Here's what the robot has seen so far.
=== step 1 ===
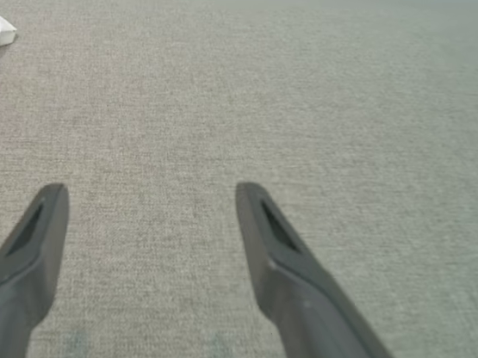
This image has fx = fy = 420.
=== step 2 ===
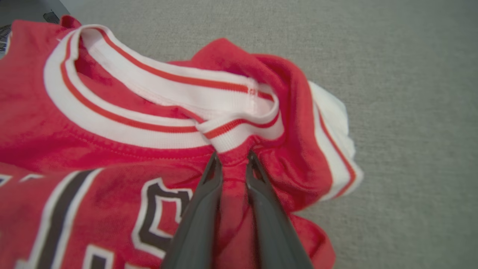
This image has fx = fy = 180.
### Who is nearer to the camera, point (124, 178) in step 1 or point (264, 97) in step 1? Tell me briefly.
Point (124, 178) in step 1, it seems.

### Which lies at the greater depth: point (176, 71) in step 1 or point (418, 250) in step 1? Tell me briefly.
Point (176, 71) in step 1.

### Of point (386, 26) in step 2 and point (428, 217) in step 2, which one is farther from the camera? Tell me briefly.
Point (386, 26) in step 2, by depth.

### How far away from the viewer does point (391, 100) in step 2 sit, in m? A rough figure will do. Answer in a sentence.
Point (391, 100) in step 2 sits about 0.10 m away.

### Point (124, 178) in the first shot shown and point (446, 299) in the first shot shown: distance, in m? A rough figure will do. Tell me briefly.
About 0.13 m, straight-line.

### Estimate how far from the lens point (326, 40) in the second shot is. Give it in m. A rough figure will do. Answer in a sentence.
I'd estimate 0.12 m.

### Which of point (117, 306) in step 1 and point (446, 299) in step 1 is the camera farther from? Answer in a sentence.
It's point (446, 299) in step 1.

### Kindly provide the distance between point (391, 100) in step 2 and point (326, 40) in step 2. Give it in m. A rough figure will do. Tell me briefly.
Around 0.05 m.

